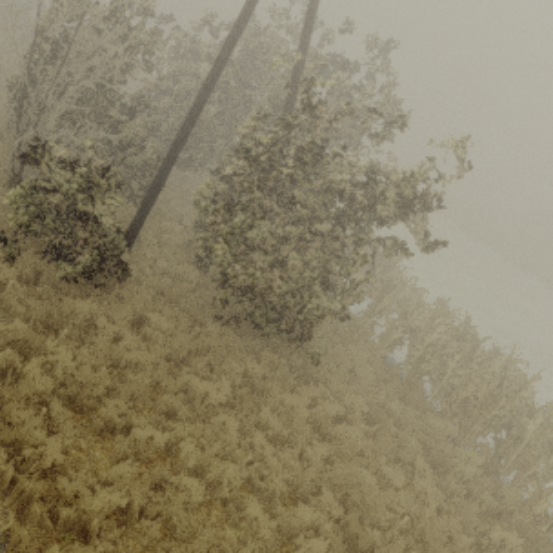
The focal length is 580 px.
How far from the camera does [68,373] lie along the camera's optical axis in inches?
337

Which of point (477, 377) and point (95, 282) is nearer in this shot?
point (95, 282)

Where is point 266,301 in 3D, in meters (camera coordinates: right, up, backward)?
(-0.27, -0.50, -12.29)

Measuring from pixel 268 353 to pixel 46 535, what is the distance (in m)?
6.36

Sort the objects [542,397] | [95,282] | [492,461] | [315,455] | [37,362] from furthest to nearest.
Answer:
[542,397], [492,461], [95,282], [315,455], [37,362]

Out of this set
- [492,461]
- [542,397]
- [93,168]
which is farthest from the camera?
[542,397]

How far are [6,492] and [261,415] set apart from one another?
4651 mm

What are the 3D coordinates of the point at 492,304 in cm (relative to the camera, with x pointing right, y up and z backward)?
(1101, -142, -3136)

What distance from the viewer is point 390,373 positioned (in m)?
15.5

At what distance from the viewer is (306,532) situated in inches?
329

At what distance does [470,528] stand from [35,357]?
787 cm

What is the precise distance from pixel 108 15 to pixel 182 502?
11896 millimetres

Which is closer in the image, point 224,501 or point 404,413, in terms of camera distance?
point 224,501

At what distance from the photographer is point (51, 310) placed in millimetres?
9886

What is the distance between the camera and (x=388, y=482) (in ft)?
35.1

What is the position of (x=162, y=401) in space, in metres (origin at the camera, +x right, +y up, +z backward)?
(-1.91, -2.04, -9.49)

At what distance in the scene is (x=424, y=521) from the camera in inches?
382

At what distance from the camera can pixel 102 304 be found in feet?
35.9

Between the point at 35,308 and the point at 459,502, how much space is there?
8.90 metres

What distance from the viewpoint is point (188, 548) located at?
697 cm

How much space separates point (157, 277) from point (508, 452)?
346 inches

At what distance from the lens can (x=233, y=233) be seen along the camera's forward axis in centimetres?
1092
